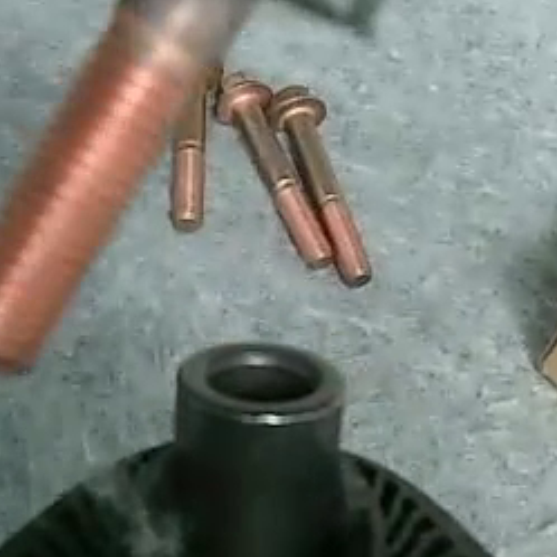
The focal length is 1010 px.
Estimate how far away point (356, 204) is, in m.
0.33
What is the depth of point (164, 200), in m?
0.32
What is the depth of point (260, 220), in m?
0.32
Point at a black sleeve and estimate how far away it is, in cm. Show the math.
Location: (260, 495)
Opposite edges: (177, 514), (345, 514)
Size in the image = 345 - 177 = 168 px
Real size ≈ 1.9 cm
Depth = focal length · real size / size in the image = 1010 · 1.9 / 168 = 11.4 cm
